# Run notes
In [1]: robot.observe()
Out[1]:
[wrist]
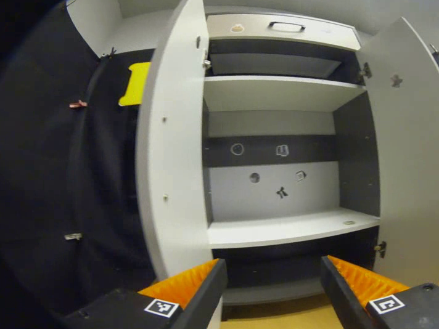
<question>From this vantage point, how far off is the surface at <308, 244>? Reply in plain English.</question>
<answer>I'd say 26.0 inches.</answer>
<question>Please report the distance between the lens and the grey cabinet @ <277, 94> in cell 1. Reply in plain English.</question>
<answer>22.3 inches or so.</answer>
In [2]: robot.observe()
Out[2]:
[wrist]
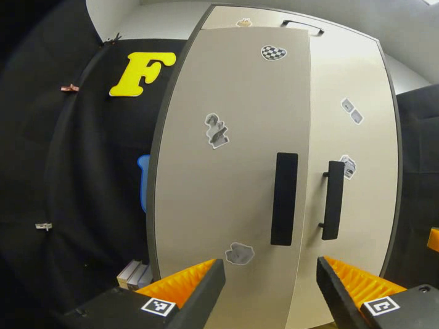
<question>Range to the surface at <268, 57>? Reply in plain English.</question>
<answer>Looks like 11.5 inches.</answer>
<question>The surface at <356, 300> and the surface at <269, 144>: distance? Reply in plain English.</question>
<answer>Estimated: 9.6 inches.</answer>
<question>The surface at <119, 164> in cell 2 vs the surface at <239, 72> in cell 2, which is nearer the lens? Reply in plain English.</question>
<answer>The surface at <239, 72> in cell 2 is closer.</answer>
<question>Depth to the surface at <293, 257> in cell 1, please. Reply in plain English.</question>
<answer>About 25.6 inches from the camera.</answer>
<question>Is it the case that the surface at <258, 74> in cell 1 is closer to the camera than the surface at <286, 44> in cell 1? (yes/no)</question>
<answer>no</answer>
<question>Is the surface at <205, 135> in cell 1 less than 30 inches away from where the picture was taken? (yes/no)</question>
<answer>yes</answer>
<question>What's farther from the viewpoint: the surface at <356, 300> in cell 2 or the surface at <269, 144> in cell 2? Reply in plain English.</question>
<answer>The surface at <269, 144> in cell 2 lies farther out.</answer>
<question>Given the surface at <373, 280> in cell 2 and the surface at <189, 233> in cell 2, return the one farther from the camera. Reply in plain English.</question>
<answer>Probably the surface at <189, 233> in cell 2.</answer>
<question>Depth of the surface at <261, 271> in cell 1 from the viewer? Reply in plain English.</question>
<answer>It's about 23.1 inches away.</answer>
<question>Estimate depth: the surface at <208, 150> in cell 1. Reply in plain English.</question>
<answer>28.0 inches.</answer>
